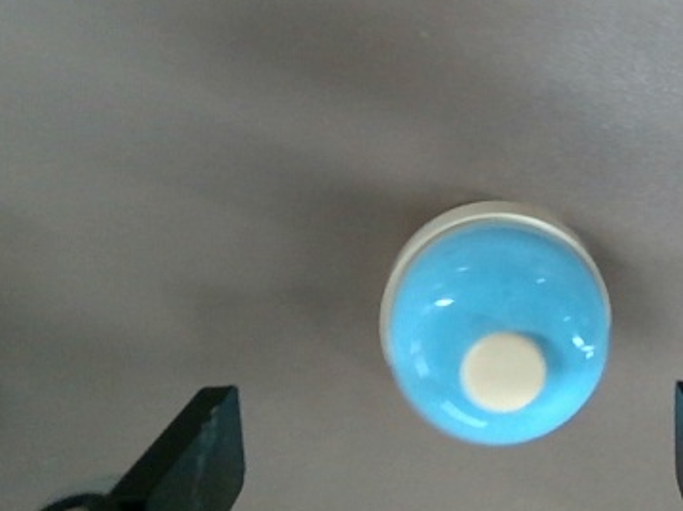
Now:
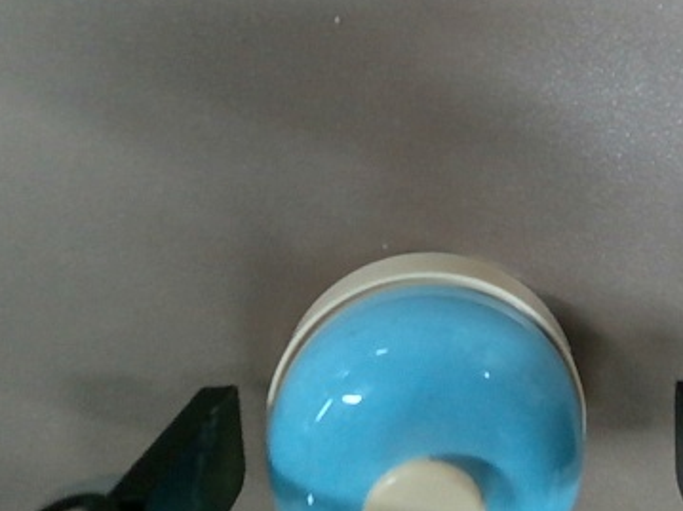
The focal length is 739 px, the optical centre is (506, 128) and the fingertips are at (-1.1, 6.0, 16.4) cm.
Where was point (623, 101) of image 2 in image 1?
[631, 87]
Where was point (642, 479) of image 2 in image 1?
[652, 367]
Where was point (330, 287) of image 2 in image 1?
[416, 227]
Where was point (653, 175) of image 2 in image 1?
[655, 141]
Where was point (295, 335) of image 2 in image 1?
[399, 261]
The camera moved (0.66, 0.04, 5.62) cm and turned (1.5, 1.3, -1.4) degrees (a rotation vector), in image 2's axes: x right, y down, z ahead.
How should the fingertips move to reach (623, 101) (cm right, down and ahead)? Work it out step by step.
Same point in image 1: (631, 87)
Lens distortion: small
Corrected for the turn = (631, 87) rotated by (-1.5, -1.3, 1.4) degrees = (614, 109)
Shift in x = 614 - 623 = -9 px, too small to triangulate
Depth ≈ 15.1 cm
Right of the camera = (x - centre x) × depth / focal length = (623 - 506) × 15.1 / 739 = 2.4 cm
Down from the camera = (y - centre y) × depth / focal length = (101 - 128) × 15.1 / 739 = -0.6 cm
From the fingertips = (right, down, depth) - fingertips = (2.4, -0.6, 15.1) - (-1.1, 6.0, 16.4) = (3.5, -6.6, -1.3) cm
Between the fingers? no
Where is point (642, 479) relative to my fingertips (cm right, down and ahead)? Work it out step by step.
Same point in image 1: (652, 367)
Lens distortion: small
Corrected for the turn = (652, 367) rotated by (-1.5, -1.3, 1.4) degrees = (630, 391)
Shift in y = 391 - 479 = -88 px
Pixels from centre = 391 - 128 = 263 px
Depth = (focal length × move down - pixels from centre × move ahead) / shift = (739 × 0.04 - 263 × 5.62) / (-88) = (29.56 - 1478.06) / (-88) = -1448.5 / (-88) = 16.5 cm
Right of the camera = (x - centre x) × depth / focal length = (642 - 506) × 16.5 / 739 = 3.0 cm
Down from the camera = (y - centre y) × depth / focal length = (479 - 128) × 16.5 / 739 = 7.8 cm
From the fingertips = (right, down, depth) - fingertips = (3.0, 7.8, 16.5) - (-1.1, 6.0, 16.4) = (4.1, 1.8, 0.1) cm
Between the fingers? no
